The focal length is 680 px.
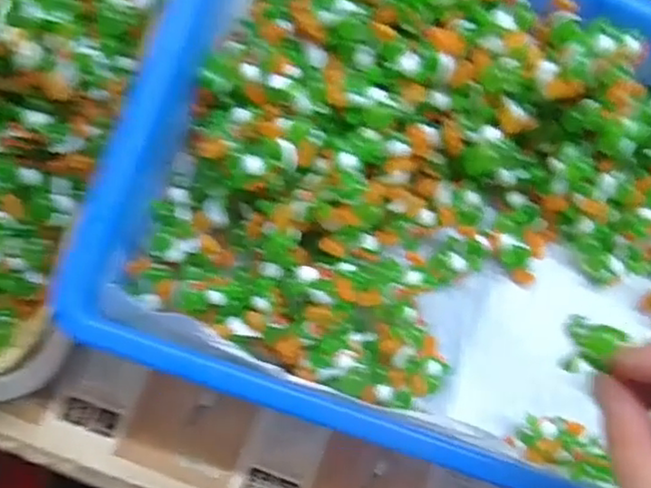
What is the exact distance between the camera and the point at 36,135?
0.34 meters

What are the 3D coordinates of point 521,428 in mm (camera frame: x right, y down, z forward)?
(104, 98, 342)

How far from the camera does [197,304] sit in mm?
327

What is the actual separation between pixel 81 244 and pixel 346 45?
0.507 feet

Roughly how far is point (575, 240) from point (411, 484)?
0.16 metres

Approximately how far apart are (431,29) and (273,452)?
0.22 m

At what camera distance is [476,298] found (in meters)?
0.36

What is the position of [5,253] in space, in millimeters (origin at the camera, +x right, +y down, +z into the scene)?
(-143, 7, 329)

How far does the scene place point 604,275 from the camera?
0.36 meters

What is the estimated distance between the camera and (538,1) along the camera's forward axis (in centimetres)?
34.0

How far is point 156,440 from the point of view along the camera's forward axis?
0.34 metres

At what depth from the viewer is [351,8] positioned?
342mm

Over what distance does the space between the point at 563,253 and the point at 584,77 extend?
0.09m

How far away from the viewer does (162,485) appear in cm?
33.7

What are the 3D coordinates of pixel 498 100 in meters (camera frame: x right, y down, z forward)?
(0.084, -0.066, 0.330)

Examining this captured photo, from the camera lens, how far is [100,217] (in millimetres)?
304
